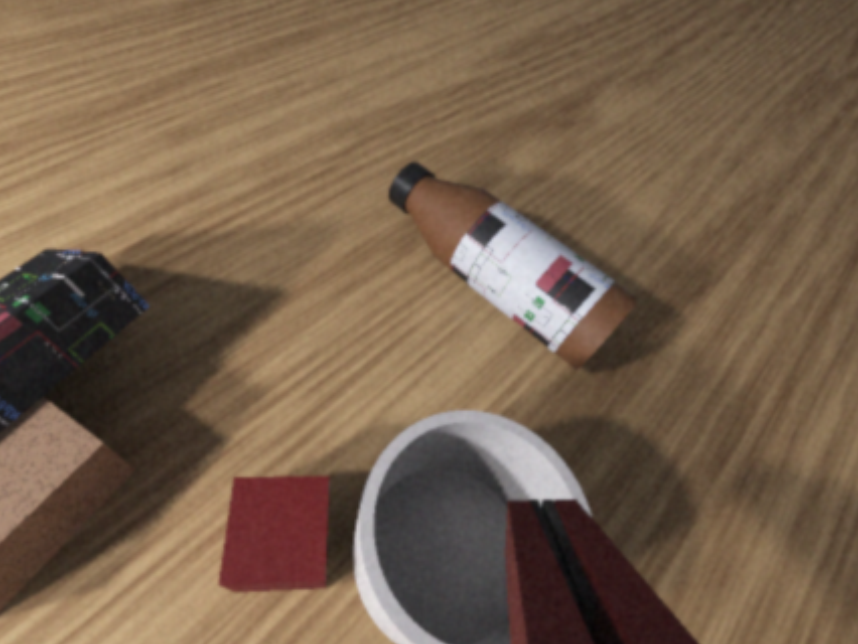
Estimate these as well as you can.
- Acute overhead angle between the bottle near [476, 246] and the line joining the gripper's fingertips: 44°
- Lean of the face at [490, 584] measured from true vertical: 90°
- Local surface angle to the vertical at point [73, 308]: 34°
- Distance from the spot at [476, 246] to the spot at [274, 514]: 6.4 in
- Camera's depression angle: 56°
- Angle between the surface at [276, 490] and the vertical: 90°
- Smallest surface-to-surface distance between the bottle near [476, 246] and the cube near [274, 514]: 5.1 in
